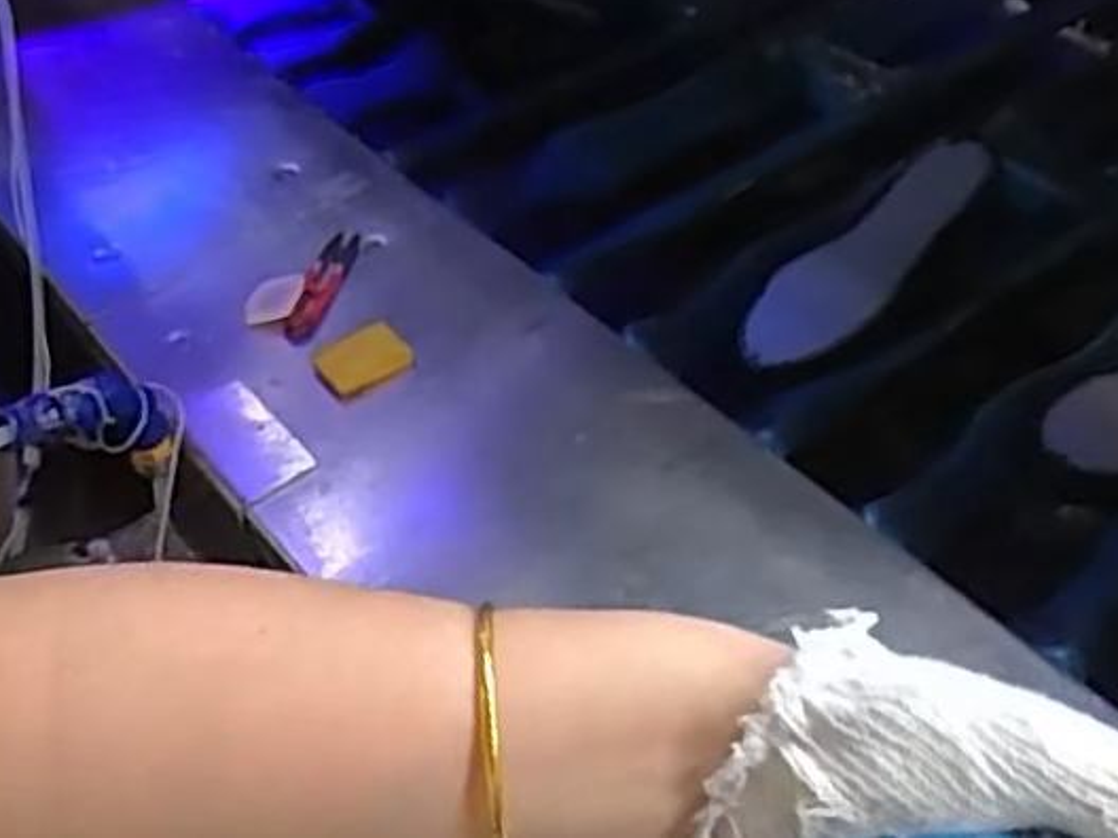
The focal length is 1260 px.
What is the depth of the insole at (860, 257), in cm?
81.0
